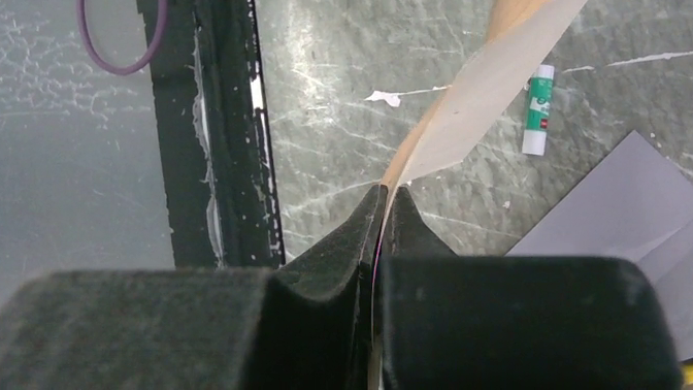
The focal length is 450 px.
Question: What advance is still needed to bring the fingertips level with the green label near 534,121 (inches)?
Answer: 7.5 in

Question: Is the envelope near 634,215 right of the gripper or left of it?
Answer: right

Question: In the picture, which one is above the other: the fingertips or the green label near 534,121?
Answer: the green label near 534,121

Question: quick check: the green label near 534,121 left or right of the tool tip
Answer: right

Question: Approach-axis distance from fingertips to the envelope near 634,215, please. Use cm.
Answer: 12.8 cm

